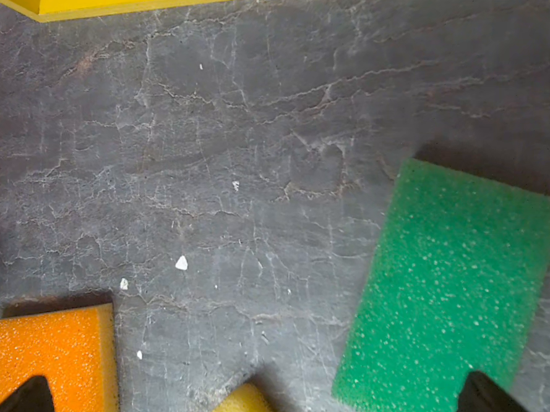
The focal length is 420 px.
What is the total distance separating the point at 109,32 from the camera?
0.300 metres

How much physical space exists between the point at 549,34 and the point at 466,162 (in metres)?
0.067

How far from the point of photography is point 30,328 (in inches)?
11.22

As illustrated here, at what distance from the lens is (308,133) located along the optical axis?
241 mm

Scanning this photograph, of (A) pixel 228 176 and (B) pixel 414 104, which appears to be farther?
(A) pixel 228 176

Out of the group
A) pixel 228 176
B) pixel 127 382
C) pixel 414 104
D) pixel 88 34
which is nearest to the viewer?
pixel 414 104

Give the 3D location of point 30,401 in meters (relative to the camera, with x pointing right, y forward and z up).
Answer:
(-0.051, 0.087, -0.038)

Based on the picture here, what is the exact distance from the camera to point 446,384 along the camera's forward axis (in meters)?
0.192

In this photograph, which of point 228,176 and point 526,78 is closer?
point 526,78

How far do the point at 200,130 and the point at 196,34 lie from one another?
0.062 metres

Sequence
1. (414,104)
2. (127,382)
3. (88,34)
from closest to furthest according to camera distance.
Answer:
(414,104), (127,382), (88,34)

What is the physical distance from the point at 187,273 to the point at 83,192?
0.346 ft

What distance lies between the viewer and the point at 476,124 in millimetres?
210

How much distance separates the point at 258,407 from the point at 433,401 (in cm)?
8.7

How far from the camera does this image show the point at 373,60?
0.750ft

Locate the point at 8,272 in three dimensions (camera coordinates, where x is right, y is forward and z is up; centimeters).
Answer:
(-21.3, 32.5, -4.8)

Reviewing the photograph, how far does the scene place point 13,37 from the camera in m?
0.341

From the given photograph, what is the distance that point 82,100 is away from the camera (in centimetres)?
30.6

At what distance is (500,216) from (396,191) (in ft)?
0.142

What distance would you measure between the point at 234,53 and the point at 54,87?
162 millimetres

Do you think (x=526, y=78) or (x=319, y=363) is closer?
(x=526, y=78)

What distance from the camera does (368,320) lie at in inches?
8.07

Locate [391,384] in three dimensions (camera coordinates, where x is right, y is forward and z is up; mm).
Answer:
(52, 200, -74)
